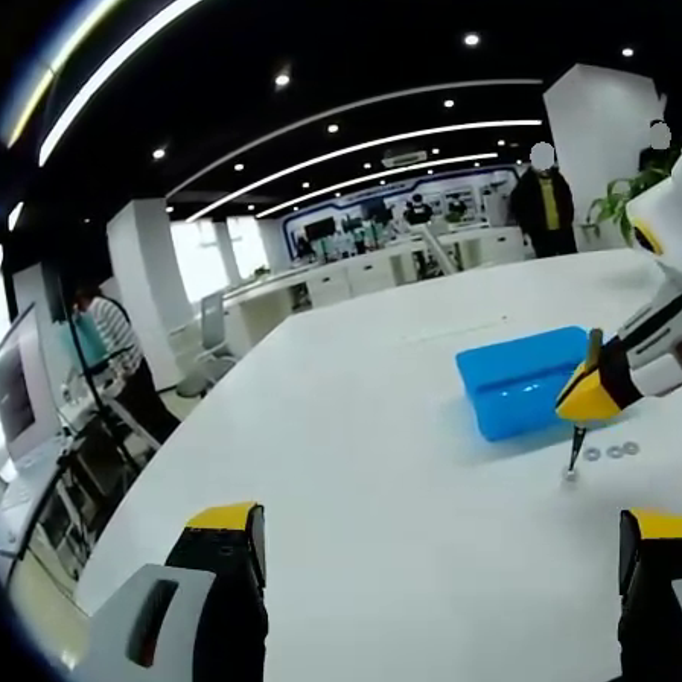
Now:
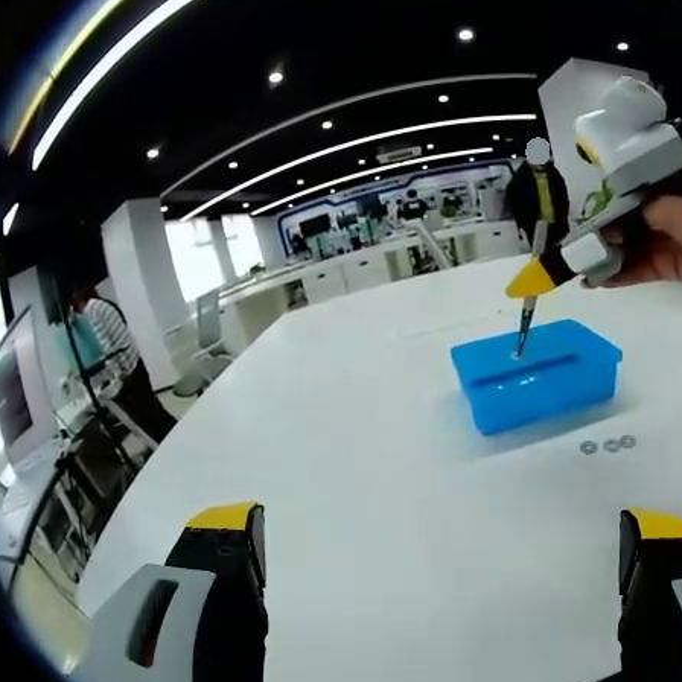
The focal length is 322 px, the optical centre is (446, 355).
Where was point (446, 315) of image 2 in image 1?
[451, 321]
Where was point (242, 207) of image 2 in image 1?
[248, 209]
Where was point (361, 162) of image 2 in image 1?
[367, 166]
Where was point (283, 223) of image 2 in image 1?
[289, 225]
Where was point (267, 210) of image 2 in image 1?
[272, 213]
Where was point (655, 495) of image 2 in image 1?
[659, 501]
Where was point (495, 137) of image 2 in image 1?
[500, 143]
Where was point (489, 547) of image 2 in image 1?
[492, 552]
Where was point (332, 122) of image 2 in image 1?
[338, 126]
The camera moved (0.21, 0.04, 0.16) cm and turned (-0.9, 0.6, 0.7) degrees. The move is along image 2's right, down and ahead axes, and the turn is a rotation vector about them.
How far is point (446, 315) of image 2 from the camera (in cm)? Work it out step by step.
In image 1: (451, 321)
Lens distortion: small
Without the rotation = (451, 321) rotated by (0.9, -0.6, -0.7) degrees = (447, 316)
Disparity in x = 447 - 446 = 1 px, too small to triangulate
Depth ≈ 67.5 cm
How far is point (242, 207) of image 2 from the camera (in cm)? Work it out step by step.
In image 1: (248, 209)
Lens distortion: too large to triangulate
Depth ≈ 474.4 cm
